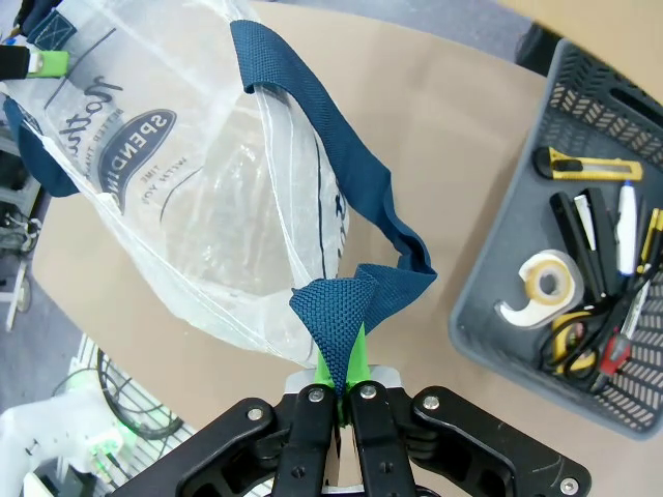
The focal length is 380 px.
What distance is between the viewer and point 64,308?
1.775 feet

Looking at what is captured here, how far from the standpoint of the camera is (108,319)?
0.508 metres

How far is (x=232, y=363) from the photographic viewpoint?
445 mm

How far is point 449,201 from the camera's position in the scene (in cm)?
40.3

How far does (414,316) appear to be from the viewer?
0.397 meters

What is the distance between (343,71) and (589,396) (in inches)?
19.49

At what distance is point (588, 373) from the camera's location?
0.327m

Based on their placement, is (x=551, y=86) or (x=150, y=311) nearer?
(x=551, y=86)

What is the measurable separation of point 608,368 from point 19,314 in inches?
120.47

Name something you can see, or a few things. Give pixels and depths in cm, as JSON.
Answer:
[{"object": "yellow cutter", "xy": [580, 165], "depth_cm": 35.1}, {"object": "tape roll", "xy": [544, 285], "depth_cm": 36.4}, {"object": "white pen", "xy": [627, 212], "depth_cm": 33.0}]

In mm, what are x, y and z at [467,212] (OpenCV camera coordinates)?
(150, -49, 396)

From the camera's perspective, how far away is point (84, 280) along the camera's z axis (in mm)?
530

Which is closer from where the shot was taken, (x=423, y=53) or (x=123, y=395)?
(x=423, y=53)

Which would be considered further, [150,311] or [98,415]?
[98,415]

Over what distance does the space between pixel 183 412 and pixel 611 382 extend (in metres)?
0.537

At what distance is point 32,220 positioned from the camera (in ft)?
6.582

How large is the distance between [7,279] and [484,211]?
3.056 m

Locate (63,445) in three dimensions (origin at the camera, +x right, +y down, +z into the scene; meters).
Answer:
(-0.500, 0.352, 0.503)
